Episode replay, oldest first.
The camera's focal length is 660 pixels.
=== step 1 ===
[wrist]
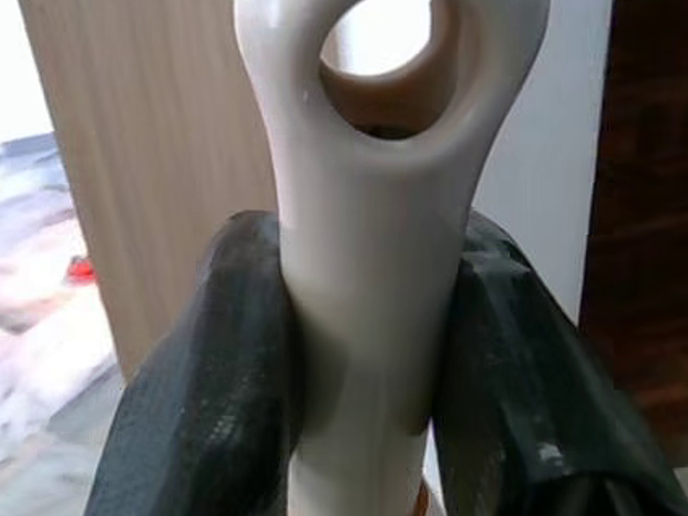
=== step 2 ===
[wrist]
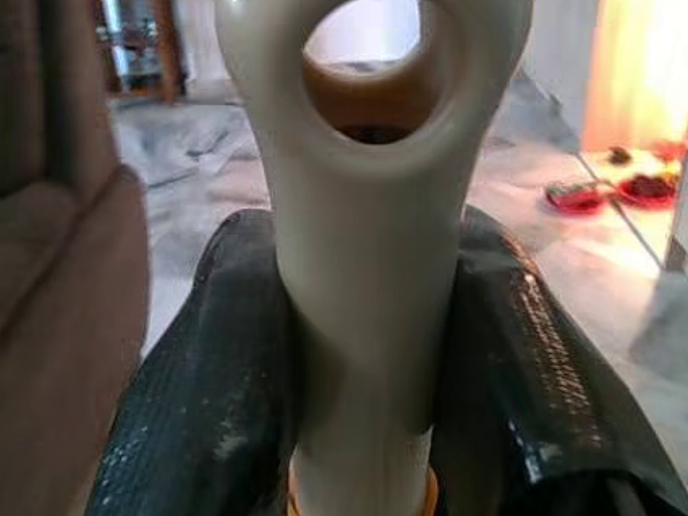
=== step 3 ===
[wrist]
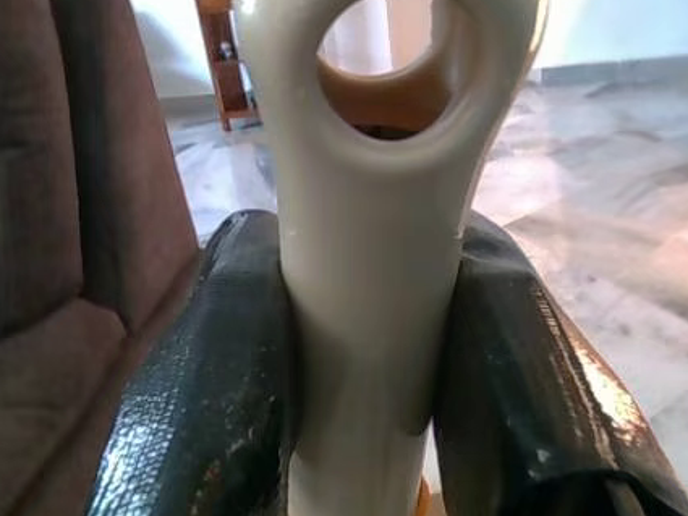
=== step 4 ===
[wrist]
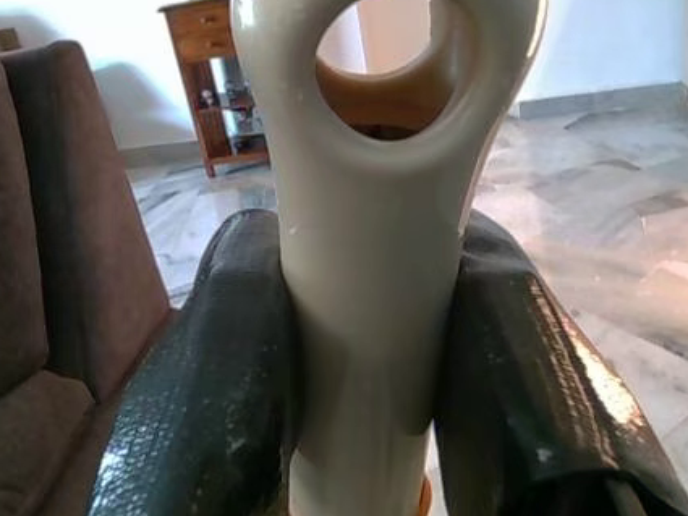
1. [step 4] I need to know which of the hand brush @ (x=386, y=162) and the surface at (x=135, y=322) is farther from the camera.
The surface at (x=135, y=322).
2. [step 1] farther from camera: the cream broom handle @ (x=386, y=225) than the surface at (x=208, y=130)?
No.
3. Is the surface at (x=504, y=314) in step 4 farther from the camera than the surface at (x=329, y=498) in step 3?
No.
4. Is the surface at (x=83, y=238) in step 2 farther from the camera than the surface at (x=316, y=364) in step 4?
Yes.
